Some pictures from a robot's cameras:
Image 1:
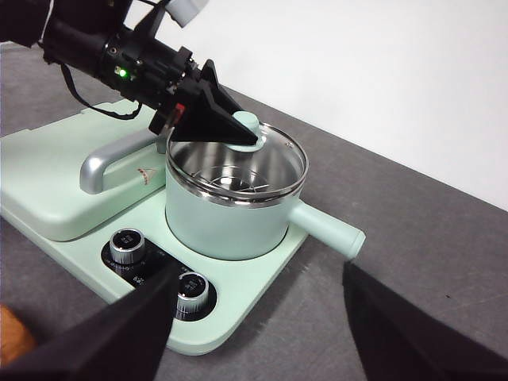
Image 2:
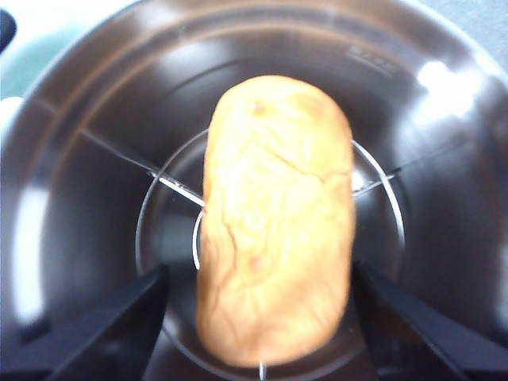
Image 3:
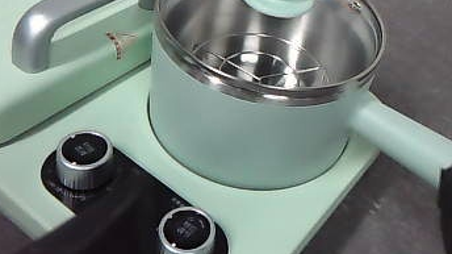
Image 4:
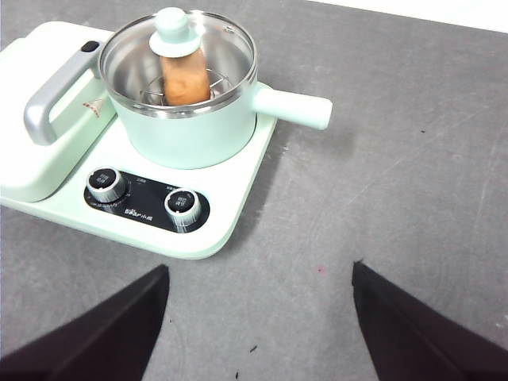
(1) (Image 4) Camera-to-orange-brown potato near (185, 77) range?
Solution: The depth is 35.9cm.
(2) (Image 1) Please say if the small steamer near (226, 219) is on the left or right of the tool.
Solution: Looks like left.
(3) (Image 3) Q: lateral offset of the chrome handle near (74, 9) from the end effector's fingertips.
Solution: I'd say 14.9cm left.
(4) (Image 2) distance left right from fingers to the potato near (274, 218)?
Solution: Around 0.3cm right.
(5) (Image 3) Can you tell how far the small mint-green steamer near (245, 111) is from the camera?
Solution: Somewhere near 35.3cm.
